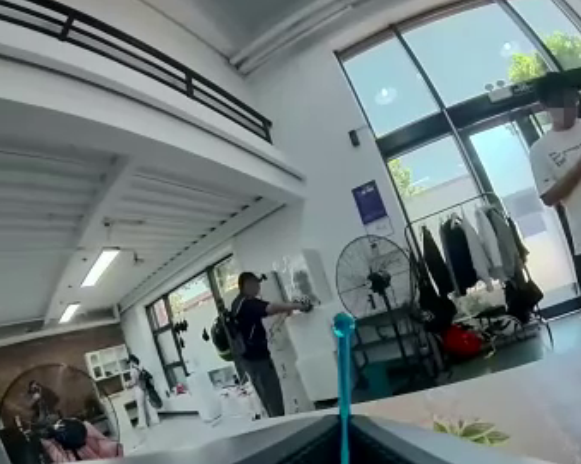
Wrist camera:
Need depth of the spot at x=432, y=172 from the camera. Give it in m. Approx. 2.71 meters
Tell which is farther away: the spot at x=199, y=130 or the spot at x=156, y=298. The spot at x=156, y=298
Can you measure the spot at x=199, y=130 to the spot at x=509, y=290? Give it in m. Approx. 3.27 meters
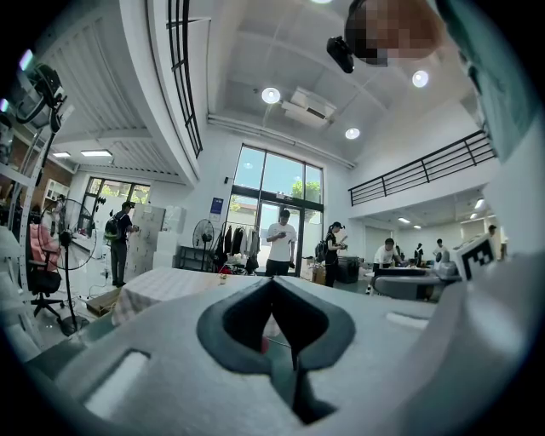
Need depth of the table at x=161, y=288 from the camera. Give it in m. Approx. 0.53 meters
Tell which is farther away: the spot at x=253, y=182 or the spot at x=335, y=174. The spot at x=335, y=174
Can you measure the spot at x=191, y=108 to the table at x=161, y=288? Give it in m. Approx. 3.24 meters
